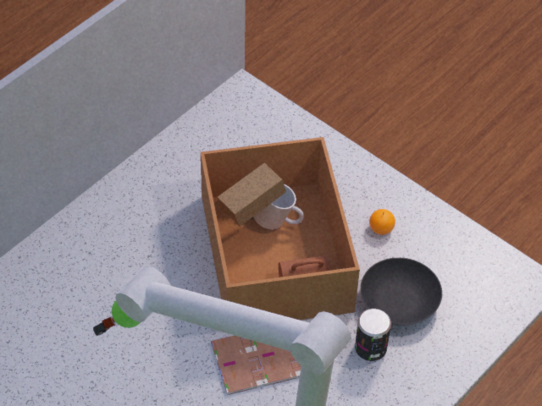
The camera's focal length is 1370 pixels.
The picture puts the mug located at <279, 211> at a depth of 10.6 ft.
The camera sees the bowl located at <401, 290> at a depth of 10.5 ft.
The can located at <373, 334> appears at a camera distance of 9.9 ft.
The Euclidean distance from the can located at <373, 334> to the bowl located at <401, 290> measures 0.8 ft.
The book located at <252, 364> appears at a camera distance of 10.1 ft.
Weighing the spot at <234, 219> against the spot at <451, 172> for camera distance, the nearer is the spot at <234, 219>.
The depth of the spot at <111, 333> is 10.2 ft.
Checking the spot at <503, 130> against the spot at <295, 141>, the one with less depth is the spot at <295, 141>.
